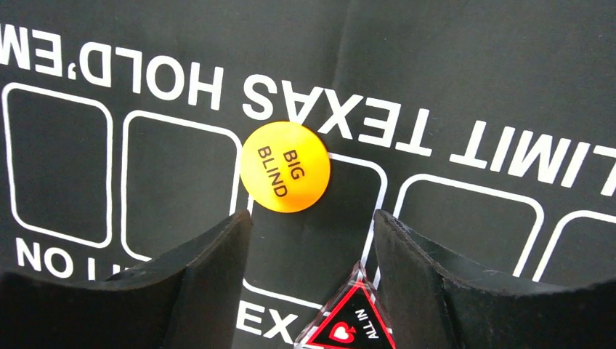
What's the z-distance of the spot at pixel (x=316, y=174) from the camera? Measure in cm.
16.5 cm
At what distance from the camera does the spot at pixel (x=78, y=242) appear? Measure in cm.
20.4 cm
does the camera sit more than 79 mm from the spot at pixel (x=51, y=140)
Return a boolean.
true
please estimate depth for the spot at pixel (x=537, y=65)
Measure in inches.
5.5 in
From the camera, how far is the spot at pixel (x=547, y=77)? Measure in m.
0.140 m
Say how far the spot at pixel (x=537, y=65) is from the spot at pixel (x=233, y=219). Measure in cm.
14.8 cm
